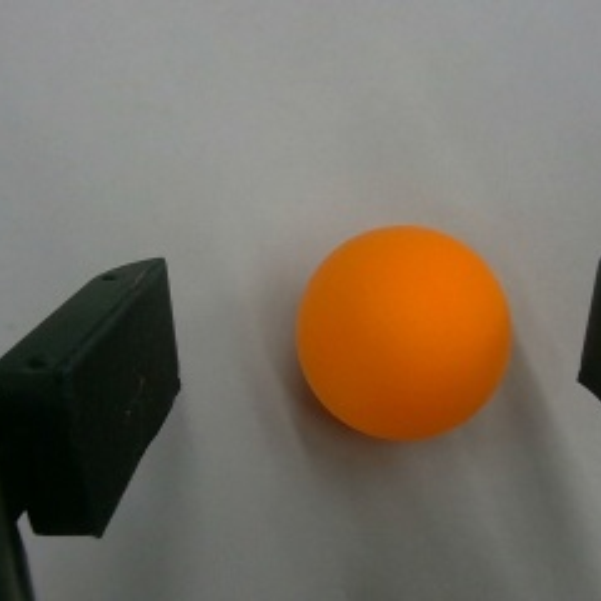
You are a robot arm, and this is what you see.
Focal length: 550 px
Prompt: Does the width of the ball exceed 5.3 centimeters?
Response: No.

